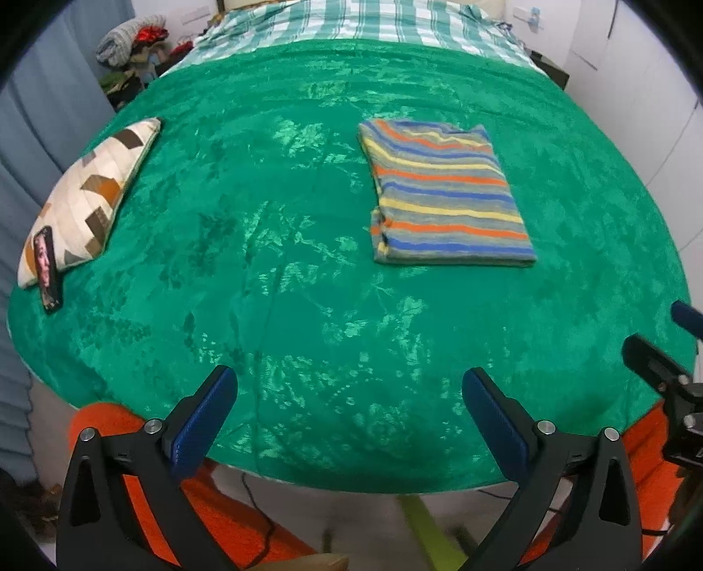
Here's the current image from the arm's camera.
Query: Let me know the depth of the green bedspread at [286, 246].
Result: about 32.6 cm
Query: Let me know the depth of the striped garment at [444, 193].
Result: about 32.6 cm
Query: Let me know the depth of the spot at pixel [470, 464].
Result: about 22.6 cm
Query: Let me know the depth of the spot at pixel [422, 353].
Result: about 27.2 cm
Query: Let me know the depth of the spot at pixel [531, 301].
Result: about 28.5 cm
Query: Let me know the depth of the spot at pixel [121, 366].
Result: about 26.8 cm
